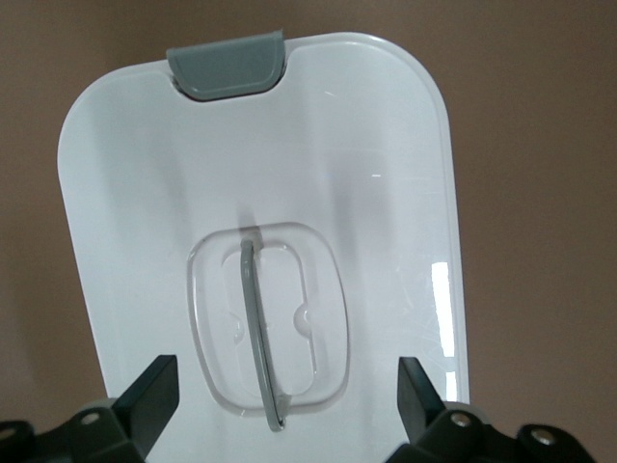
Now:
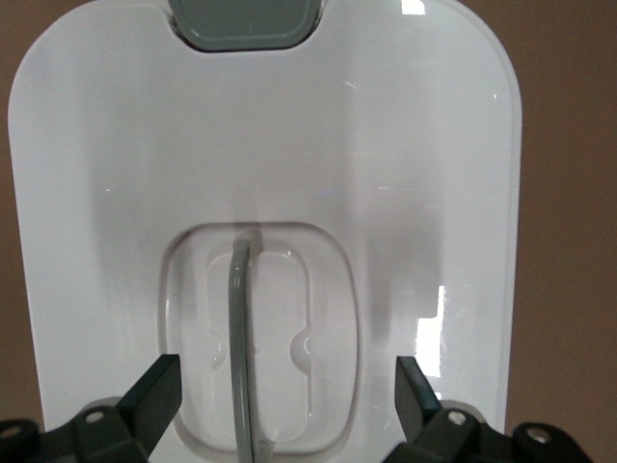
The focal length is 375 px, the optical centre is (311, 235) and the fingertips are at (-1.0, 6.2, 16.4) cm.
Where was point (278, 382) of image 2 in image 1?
[288, 347]
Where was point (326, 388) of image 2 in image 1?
[325, 348]
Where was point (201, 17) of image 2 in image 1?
[196, 76]
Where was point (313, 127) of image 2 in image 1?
[290, 150]
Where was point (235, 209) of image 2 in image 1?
[238, 218]
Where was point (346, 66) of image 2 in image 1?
[309, 101]
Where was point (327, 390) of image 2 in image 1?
[326, 350]
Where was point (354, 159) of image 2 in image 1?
[323, 171]
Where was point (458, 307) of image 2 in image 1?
[417, 273]
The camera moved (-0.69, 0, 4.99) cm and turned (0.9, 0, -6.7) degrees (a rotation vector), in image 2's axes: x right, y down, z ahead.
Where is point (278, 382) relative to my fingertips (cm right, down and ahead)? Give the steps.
Same point in image 1: (288, 347)
Lens distortion: small
Without the rotation = (288, 347) rotated by (-0.9, 0, 6.7) degrees = (275, 350)
Parallax in y = 350 - 382 = -32 px
Pixels from centre = 350 - 235 = 115 px
Depth = (focal length · move down - pixels from centre · move ahead) / parallax = (375 · 0 - 115 · 4.99) / (-32) = (0 - 573.85) / (-32) = -573.85 / (-32) = 17.9 cm
Right of the camera = (x - centre x) · depth / focal length = (278 - 311) · 17.9 / 375 = -1.6 cm
Down from the camera = (y - centre y) · depth / focal length = (382 - 235) · 17.9 / 375 = 7.0 cm
Offset = (right, down, depth) - fingertips = (-1.6, 7.0, 17.9) - (-1.0, 6.2, 16.4) = (-0.6, 0.8, 1.5) cm
Between the fingers? maybe
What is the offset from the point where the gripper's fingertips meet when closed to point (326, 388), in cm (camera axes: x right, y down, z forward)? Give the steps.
Same point in image 1: (325, 348)
Lens distortion: small
Without the rotation = (325, 348) rotated by (-0.9, 0, 6.7) degrees = (311, 355)
Parallax in y = 355 - 388 = -33 px
Pixels from centre = 355 - 235 = 120 px
Depth = (focal length · move down - pixels from centre · move ahead) / parallax = (375 · 0 - 120 · 4.99) / (-33) = (0 - 598.8) / (-33) = -598.8 / (-33) = 18.1 cm
Right of the camera = (x - centre x) · depth / focal length = (326 - 311) · 18.1 / 375 = 0.7 cm
Down from the camera = (y - centre y) · depth / focal length = (388 - 235) · 18.1 / 375 = 7.4 cm
Offset = (right, down, depth) - fingertips = (0.7, 7.4, 18.1) - (-1.0, 6.2, 16.4) = (1.7, 1.2, 1.7) cm
Between the fingers? no
